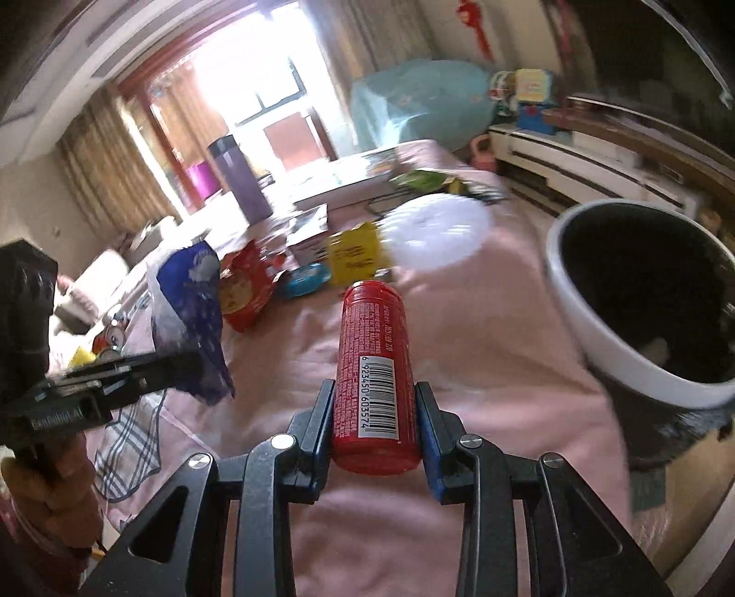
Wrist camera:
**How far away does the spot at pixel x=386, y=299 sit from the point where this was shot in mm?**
about 128 millimetres

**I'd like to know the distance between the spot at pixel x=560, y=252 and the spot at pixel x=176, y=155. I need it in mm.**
about 2919 millimetres

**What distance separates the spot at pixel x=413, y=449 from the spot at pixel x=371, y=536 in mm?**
about 69 millimetres

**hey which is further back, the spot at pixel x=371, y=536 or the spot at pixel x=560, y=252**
the spot at pixel x=560, y=252

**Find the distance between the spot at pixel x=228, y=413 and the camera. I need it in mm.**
about 189 millimetres

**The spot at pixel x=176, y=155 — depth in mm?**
about 1817 millimetres

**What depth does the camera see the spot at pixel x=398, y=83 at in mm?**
about 1394 millimetres

